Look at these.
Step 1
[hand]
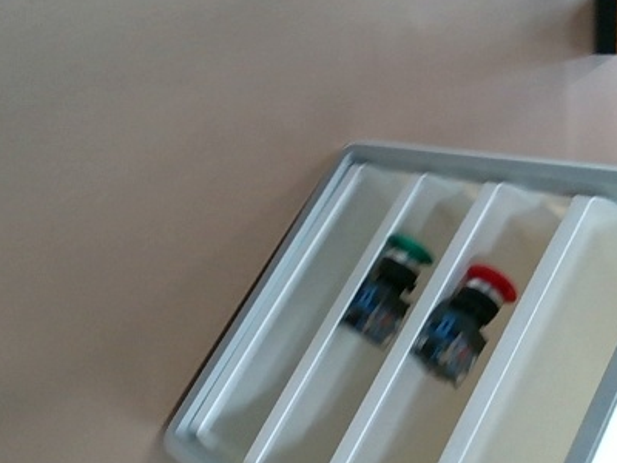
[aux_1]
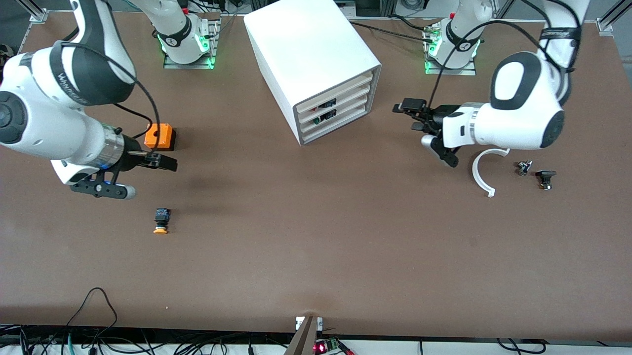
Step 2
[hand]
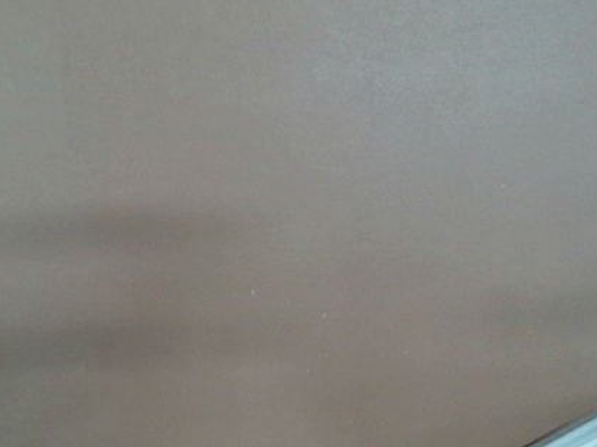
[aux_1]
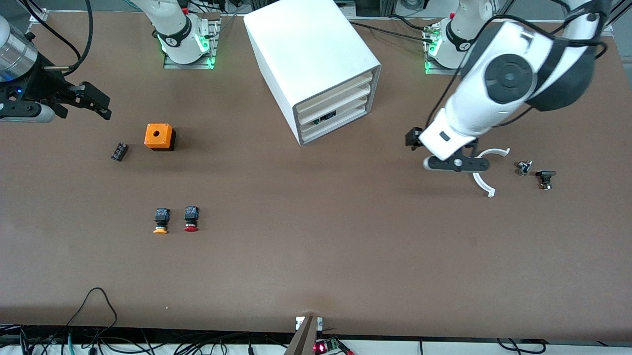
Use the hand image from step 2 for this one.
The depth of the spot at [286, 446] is 48.7cm.
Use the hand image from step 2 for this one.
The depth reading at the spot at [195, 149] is 43.8cm.
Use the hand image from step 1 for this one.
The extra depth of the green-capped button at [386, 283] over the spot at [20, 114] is 6.6cm.
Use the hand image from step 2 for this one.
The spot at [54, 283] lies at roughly 44.3cm from the camera.
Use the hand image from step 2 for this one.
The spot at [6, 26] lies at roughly 40.9cm from the camera.
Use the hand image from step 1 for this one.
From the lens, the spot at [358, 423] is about 36.1cm away.
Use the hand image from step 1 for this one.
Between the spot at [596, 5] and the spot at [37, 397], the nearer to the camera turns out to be the spot at [37, 397].
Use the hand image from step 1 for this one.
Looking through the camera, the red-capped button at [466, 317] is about 37.5cm away.
